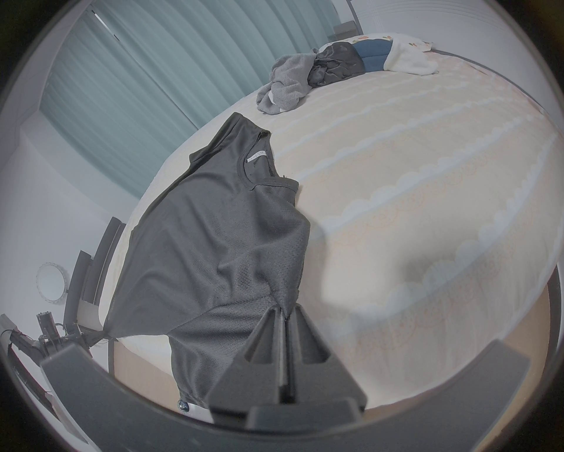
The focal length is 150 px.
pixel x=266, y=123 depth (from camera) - 32.3 centimetres
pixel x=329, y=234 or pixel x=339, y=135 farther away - pixel x=339, y=135
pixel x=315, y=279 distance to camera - 11.2 centimetres
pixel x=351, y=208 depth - 12.6 centimetres
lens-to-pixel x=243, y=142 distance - 27.7 centimetres
